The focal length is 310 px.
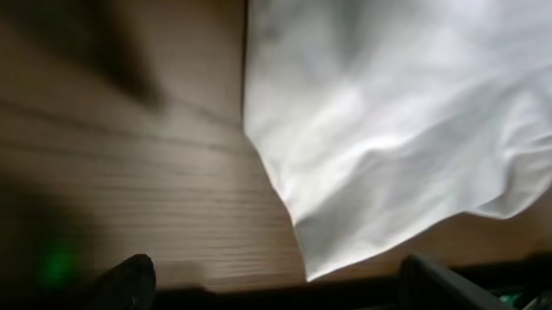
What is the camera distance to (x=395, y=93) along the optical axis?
147mm

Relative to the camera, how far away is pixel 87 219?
0.144m

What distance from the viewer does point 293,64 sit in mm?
126

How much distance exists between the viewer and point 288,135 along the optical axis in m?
0.145

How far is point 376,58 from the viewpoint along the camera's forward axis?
5.26 inches

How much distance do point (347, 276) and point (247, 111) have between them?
0.531 ft

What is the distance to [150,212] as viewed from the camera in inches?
5.95

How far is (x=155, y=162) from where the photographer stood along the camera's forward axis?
0.447 ft

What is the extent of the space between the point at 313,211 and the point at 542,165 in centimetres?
16.2

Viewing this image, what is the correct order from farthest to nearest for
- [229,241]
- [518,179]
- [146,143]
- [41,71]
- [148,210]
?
[518,179] → [229,241] → [148,210] → [146,143] → [41,71]

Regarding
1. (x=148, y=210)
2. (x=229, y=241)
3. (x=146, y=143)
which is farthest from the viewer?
(x=229, y=241)

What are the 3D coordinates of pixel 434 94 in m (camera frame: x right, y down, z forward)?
(0.079, -0.030, 0.153)

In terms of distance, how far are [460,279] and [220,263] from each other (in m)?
0.142

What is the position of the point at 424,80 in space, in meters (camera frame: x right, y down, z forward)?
(0.071, -0.036, 0.147)

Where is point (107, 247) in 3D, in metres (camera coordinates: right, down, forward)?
(-0.087, 0.048, 0.157)

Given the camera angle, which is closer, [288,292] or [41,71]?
[41,71]

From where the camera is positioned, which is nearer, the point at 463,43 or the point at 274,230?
the point at 463,43

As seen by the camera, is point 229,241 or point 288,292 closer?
point 229,241

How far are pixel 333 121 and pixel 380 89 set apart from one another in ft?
0.086

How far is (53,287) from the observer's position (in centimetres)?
16.3

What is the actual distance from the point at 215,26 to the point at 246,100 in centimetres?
3.1

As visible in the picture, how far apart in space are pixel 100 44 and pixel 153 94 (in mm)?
24

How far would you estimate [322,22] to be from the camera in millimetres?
119
